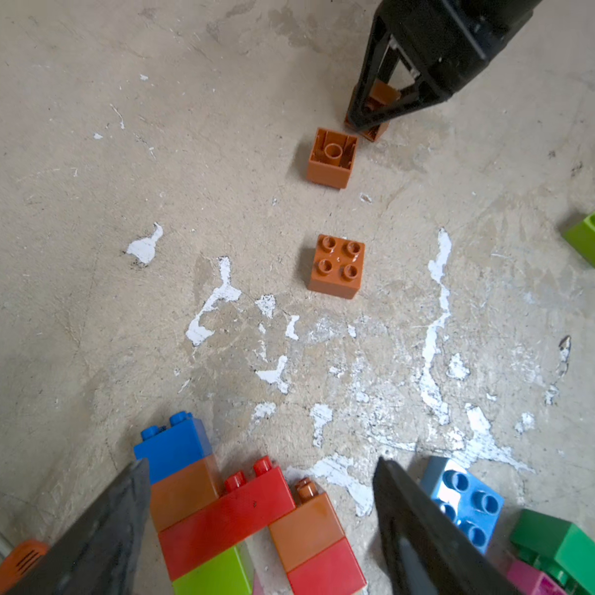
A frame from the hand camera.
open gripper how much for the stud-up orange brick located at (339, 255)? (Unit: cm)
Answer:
3.1 cm
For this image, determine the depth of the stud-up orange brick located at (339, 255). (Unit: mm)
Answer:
220 mm
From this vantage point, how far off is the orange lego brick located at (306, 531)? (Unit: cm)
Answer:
15.5 cm
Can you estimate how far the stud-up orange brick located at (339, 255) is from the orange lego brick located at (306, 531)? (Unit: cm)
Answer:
14.6 cm
